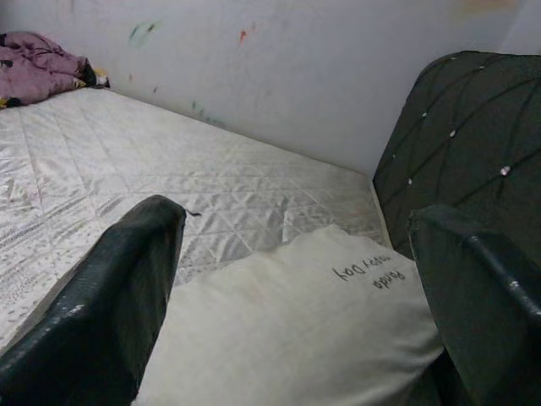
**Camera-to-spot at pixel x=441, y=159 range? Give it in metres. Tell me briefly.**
Maybe 0.875 meters.

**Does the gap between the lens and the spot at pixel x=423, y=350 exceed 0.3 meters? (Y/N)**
Y

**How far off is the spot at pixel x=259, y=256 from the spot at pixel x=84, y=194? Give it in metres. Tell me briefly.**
Somewhere around 0.497 meters.

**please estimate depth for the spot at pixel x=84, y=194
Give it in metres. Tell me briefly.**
0.813 meters from the camera.

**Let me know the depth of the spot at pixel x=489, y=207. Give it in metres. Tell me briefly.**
Estimated at 0.623 meters.

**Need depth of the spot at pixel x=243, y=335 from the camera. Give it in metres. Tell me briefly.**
0.401 meters from the camera.

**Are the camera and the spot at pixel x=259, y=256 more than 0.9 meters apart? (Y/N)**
N

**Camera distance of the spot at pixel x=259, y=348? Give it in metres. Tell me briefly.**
Approximately 0.388 meters.

